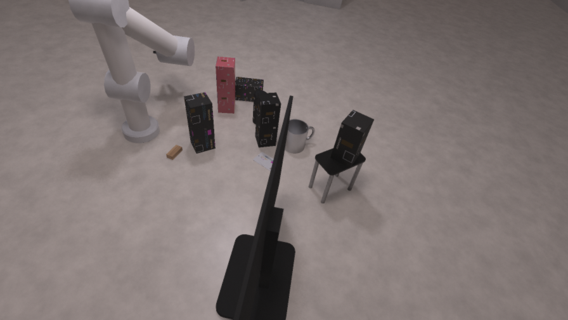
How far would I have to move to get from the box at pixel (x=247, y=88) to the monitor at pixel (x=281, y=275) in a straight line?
30.7 inches.
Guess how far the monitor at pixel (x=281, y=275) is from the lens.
30.7 inches.
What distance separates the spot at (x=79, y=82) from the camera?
49.7 inches.
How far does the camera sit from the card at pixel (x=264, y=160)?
42.1 inches.
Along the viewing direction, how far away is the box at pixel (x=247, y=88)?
49.6 inches.
